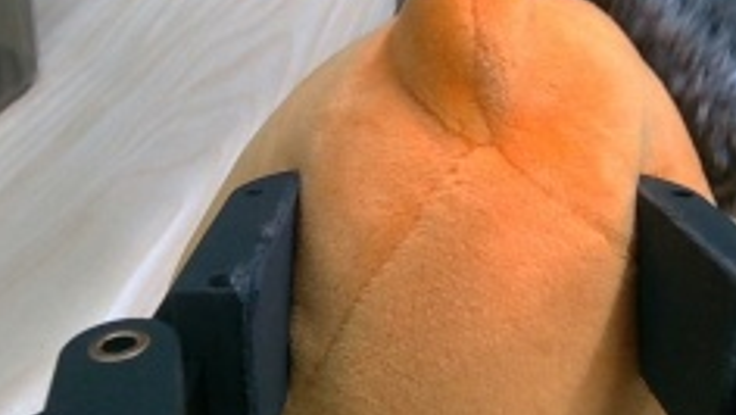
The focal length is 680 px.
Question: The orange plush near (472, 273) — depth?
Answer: 3.2in

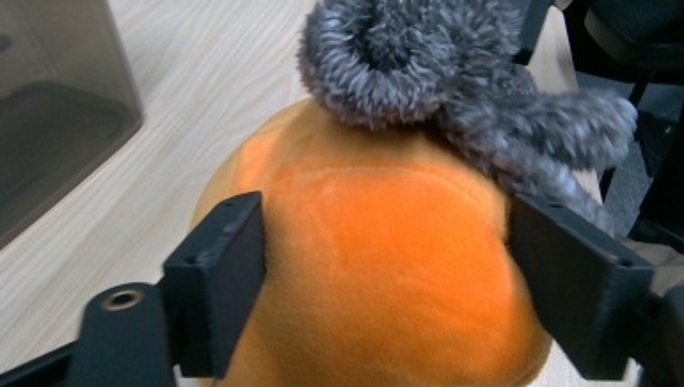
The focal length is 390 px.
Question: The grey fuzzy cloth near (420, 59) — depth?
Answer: 3.4in

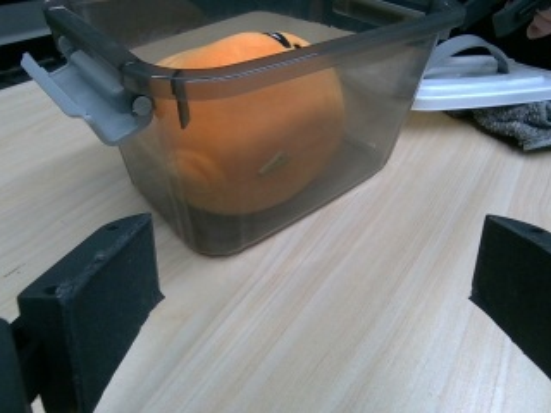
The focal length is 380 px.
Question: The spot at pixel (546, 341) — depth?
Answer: 2.9in

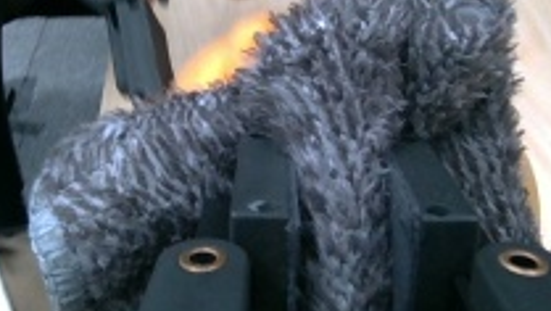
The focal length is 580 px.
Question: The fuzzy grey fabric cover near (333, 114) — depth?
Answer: 3.3in

